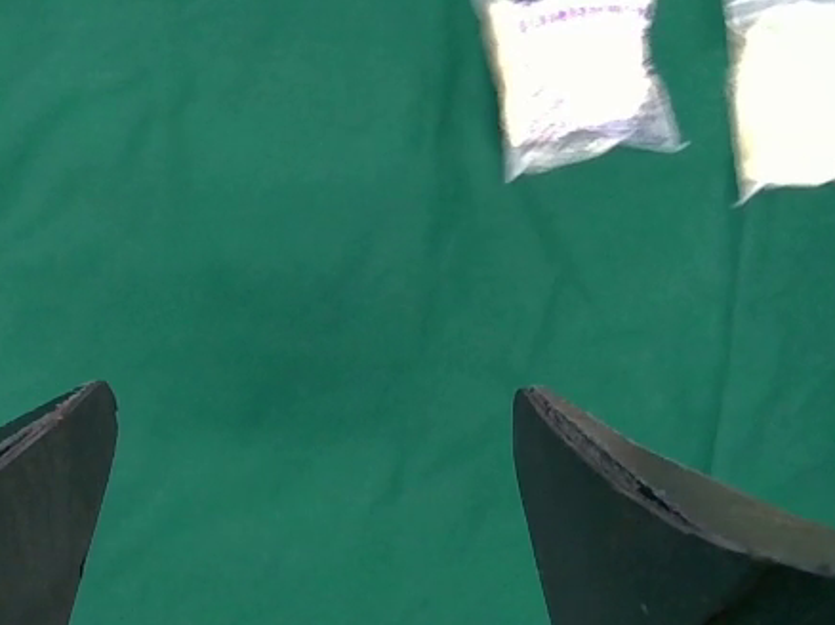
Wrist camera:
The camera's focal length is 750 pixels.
[request] What forward advance puts the fingertips level with the dark green cloth located at [136, 119]? No need to be exact.
[reply] 22 cm.
[request] Whether the dark green cloth located at [136, 119] is to the gripper's right. True or false?
[reply] False.
